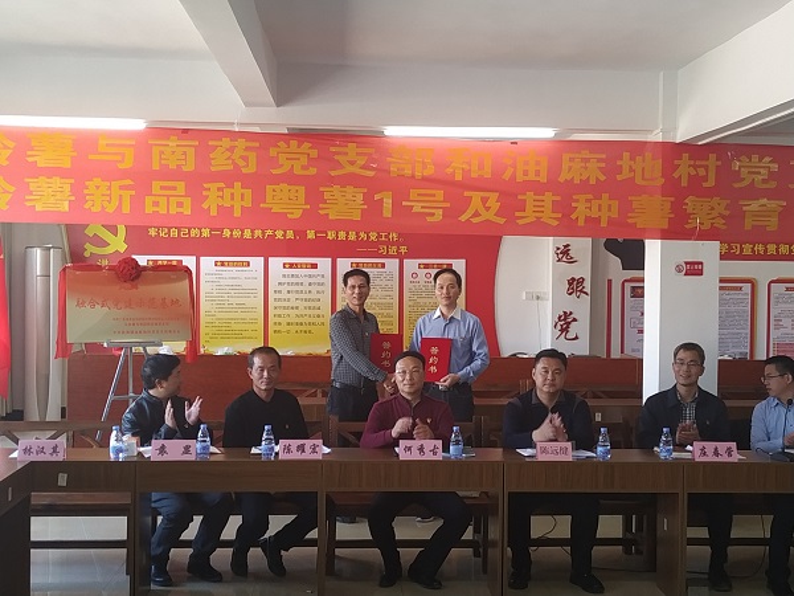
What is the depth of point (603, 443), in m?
2.678
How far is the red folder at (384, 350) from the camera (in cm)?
356.0
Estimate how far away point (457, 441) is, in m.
2.636
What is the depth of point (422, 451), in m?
2.615
